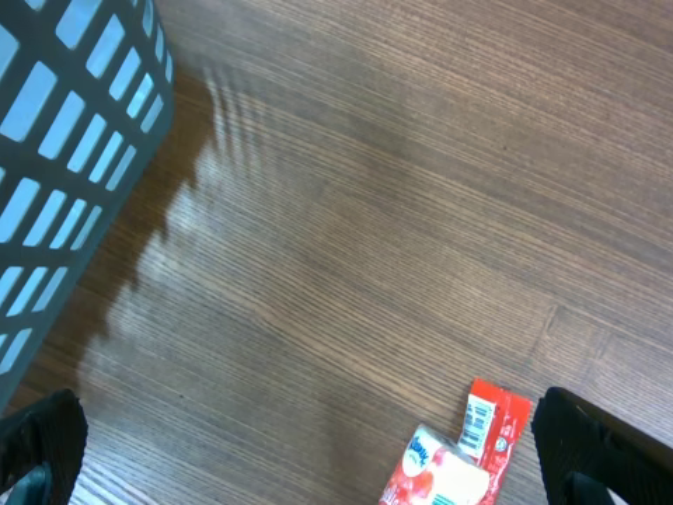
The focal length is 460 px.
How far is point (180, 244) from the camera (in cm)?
28.8
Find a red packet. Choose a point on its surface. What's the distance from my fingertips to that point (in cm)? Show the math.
Where the fingertips would meet: at (307, 415), depth ≈ 9.5 cm
Red packet: at (497, 418), depth ≈ 27.4 cm
Ahead = object depth − fingertip depth = 27.4 − 9.5 = 17.9 cm
Right of the fingertips ≈ 11.3 cm
Down from the fingertips ≈ 6.6 cm
Total distance = √(ahead² + right² + down²) = √(17.9² + 11.3² + 6.6²) = 22.2 cm
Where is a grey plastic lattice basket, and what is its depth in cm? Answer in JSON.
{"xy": [17, 86], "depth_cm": 13.9}
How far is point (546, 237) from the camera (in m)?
0.29
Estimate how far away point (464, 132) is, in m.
0.29
